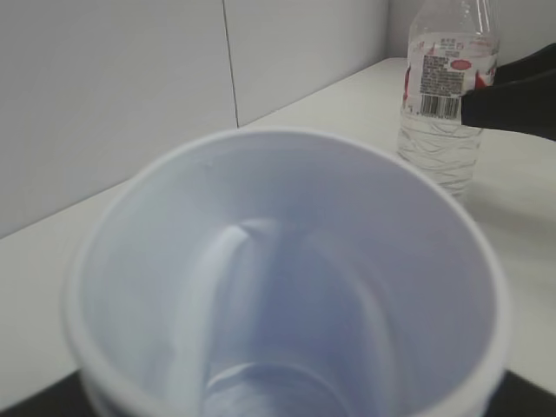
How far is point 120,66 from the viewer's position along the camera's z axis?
0.41 m

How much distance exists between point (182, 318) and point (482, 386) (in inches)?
2.35

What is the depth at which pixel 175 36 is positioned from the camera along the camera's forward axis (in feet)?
1.45

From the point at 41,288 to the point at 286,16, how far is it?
1.369 ft

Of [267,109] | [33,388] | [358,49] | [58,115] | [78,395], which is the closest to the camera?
[78,395]

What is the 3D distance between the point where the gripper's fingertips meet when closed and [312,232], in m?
0.02

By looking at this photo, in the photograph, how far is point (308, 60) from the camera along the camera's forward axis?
2.028 ft

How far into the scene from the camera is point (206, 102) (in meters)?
0.50

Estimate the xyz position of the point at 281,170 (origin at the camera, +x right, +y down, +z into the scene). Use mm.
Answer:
(1, -6, 114)

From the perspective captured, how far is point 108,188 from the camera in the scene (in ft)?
1.50

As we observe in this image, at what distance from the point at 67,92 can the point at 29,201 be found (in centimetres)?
10.8

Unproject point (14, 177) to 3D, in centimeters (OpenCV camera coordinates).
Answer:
(-23.5, -1.5, 38.4)

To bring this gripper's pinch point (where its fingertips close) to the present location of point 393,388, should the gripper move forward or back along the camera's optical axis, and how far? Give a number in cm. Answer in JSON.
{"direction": "back", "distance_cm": 2.8}

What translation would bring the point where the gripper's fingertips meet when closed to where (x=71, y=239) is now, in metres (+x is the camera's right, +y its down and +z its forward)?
(-0.190, 0.009, 0.270)

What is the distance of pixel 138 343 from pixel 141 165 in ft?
1.36

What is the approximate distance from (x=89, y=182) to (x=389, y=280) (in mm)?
400

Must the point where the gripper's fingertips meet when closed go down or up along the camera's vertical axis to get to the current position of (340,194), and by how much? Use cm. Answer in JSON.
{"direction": "up", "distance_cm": 3.2}

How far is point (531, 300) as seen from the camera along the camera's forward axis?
1.027 feet

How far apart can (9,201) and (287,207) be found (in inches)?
14.36

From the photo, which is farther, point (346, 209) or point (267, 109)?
point (267, 109)

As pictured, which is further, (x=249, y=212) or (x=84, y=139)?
(x=84, y=139)

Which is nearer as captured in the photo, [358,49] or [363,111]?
[363,111]

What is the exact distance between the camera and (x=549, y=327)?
0.29 meters

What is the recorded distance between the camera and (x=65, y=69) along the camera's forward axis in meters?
0.38

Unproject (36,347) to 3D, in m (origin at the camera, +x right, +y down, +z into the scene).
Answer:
(-0.166, 0.105, 0.295)

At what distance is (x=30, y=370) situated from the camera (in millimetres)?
279

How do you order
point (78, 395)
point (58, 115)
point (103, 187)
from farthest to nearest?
point (103, 187) > point (58, 115) > point (78, 395)
